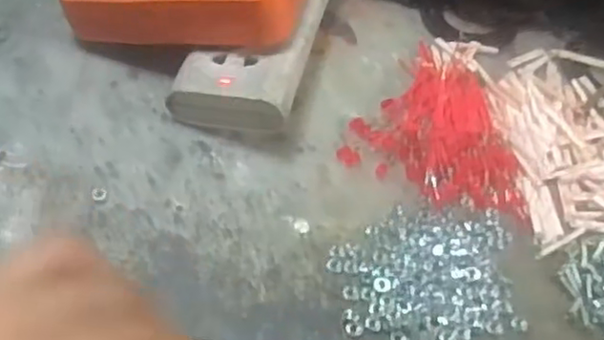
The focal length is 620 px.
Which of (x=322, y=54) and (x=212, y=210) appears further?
(x=322, y=54)

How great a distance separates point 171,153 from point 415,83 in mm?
148

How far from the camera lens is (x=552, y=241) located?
0.334m

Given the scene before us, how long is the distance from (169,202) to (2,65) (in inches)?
5.04

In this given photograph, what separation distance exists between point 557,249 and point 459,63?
117mm

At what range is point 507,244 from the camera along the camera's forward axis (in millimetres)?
328

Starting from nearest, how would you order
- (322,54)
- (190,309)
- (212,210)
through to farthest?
(190,309), (212,210), (322,54)

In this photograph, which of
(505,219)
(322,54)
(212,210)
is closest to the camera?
(212,210)

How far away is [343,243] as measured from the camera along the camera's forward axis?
1.009 ft

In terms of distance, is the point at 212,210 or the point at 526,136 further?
the point at 526,136

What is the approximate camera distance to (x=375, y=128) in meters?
0.350

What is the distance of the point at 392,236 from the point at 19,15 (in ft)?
0.802

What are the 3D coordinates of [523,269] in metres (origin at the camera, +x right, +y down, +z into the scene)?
(0.100, 0.046, 0.323)

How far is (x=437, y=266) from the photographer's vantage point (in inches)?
12.09

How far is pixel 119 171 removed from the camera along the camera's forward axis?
30.0 centimetres

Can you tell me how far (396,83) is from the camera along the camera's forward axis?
1.223 feet

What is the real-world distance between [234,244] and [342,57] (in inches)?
5.65

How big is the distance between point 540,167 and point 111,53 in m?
0.238

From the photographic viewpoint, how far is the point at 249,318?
0.914 feet

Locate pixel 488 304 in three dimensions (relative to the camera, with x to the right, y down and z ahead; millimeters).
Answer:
(80, 59, 306)

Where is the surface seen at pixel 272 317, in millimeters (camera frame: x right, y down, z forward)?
(-15, 65, 282)

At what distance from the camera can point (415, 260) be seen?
30.7 centimetres

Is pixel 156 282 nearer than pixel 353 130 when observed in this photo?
Yes
